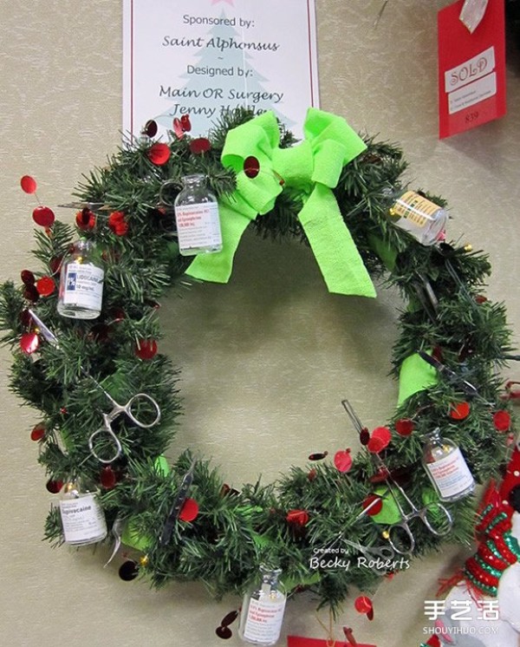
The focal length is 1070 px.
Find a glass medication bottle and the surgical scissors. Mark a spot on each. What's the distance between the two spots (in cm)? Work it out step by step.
Glass medication bottle: pixel (197, 218), depth ≈ 102.1 cm
Surgical scissors: pixel (402, 526), depth ≈ 106.4 cm
Offset in the image plane ≈ 36.4 cm
Depth offset = 106.4 − 102.1 = 4.3 cm
Total distance = √(offset in the image plane² + depth offset²) = √(36.4² + 4.3²) = 36.7 cm
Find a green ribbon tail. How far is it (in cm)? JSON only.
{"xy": [334, 245], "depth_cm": 108.0}
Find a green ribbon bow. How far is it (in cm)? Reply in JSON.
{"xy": [302, 179], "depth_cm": 108.9}
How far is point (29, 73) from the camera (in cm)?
117.5
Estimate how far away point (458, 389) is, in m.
1.08
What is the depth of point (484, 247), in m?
1.25
